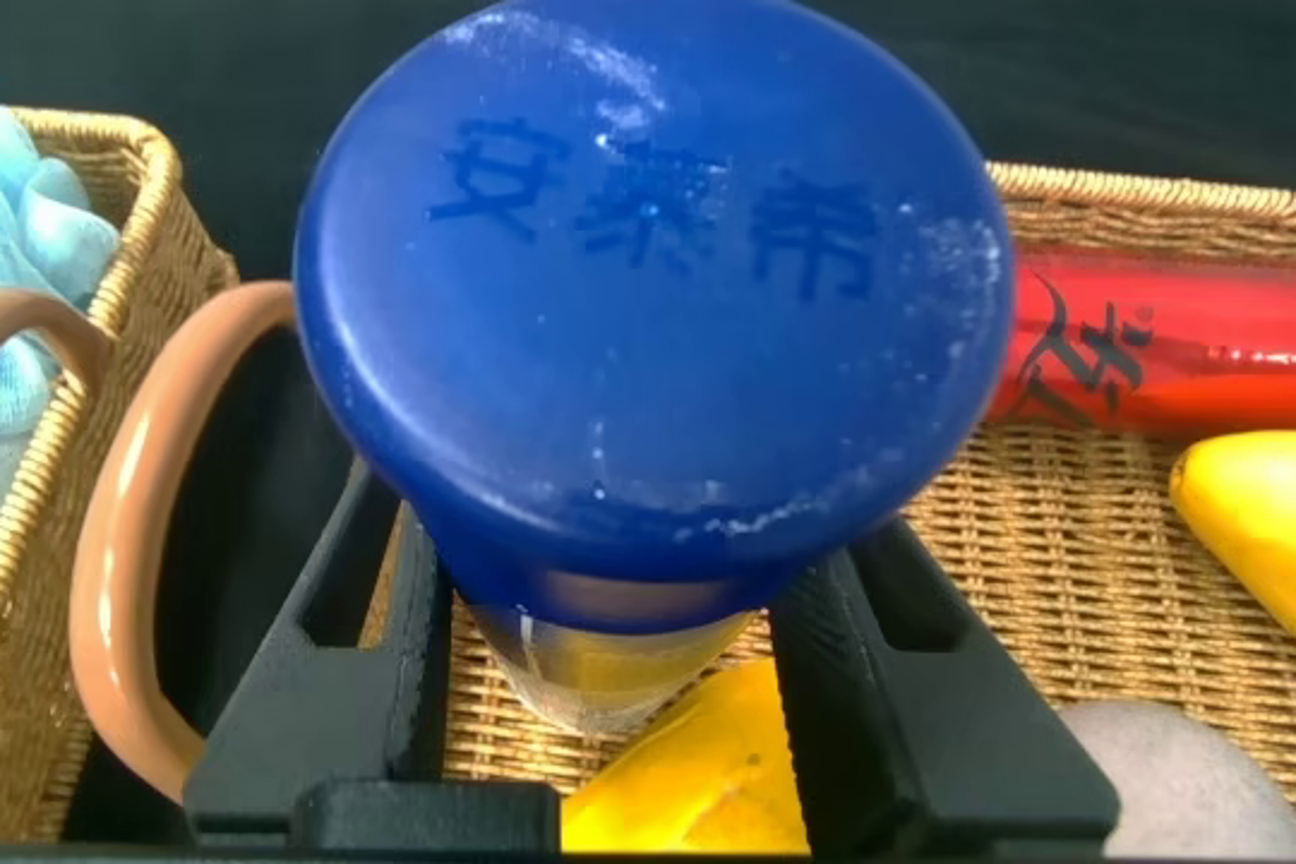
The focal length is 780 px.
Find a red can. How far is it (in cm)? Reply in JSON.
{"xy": [1160, 361], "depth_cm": 22.7}
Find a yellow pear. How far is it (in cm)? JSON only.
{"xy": [1249, 505], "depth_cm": 21.1}
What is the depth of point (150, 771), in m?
0.140
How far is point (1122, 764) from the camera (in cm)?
16.9
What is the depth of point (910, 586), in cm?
8.3
